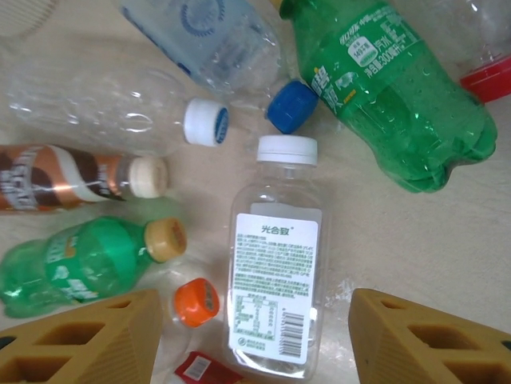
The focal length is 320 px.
> Give the lateral move that would center the gripper on the big green bottle. (in inches) No need to be exact.
right 3
> Relative to the hand, does the white label fall on the left or right?
right
> left or right of the jaws: the orange cap
left
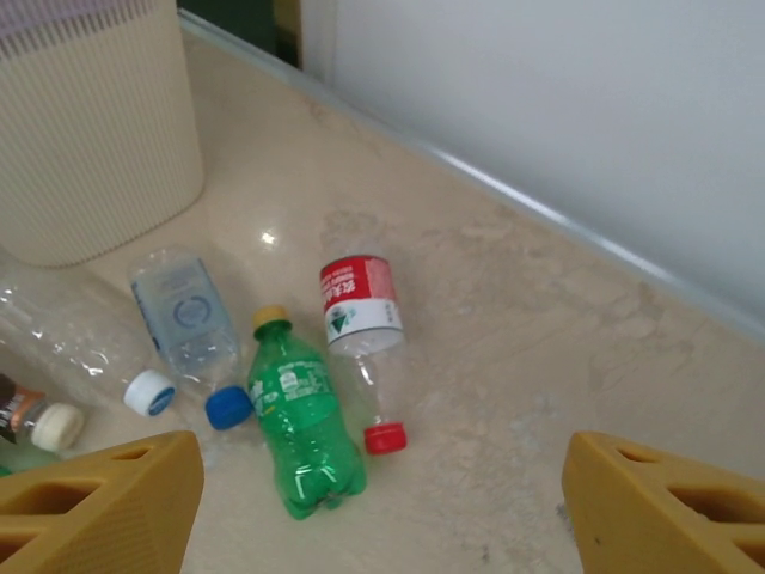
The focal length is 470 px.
> Give the lateral move that would center the gripper on the green bottle at (299, 413). (in inches) No need to be exact.
left 2
